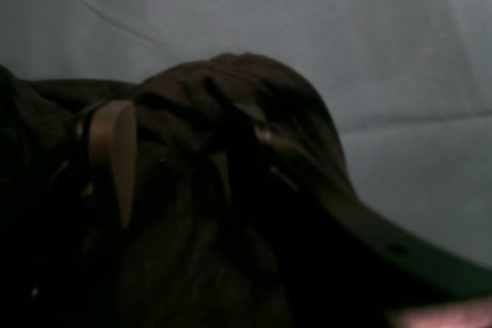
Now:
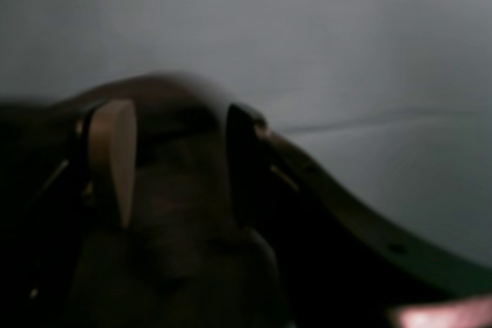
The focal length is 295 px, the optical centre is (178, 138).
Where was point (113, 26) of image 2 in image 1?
[193, 8]
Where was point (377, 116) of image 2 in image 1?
out of view
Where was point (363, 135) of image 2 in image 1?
[475, 132]
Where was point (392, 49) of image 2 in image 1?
out of view
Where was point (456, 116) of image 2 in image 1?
out of view
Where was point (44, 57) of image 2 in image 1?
[125, 38]
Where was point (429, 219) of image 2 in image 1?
out of view
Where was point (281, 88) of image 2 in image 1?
[375, 76]
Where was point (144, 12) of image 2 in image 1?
out of view
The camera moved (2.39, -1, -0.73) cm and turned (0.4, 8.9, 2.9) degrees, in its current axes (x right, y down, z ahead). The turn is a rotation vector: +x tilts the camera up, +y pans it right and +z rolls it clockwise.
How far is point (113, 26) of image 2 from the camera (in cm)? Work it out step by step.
Same point in image 1: (193, 8)
Lens distortion: small
Corrected for the turn = (193, 8) rotated by (-0.4, -8.9, -2.9) degrees = (141, 10)
Disparity in x = 141 − 113 = 28 px
Pixels from centre = 141 − 178 = -37 px
Depth = (focal length × move right − pixels from centre × move ahead) / disparity = (295 × 2.39 − (-37) × (-0.73)) / 28 = (705.05 − 27.01) / 28 = 678.04 / 28 = 24.2 cm
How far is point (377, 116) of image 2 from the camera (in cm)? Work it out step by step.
Same point in image 1: out of view, so can't triangulate
Estimated depth ≈ 26.4 cm
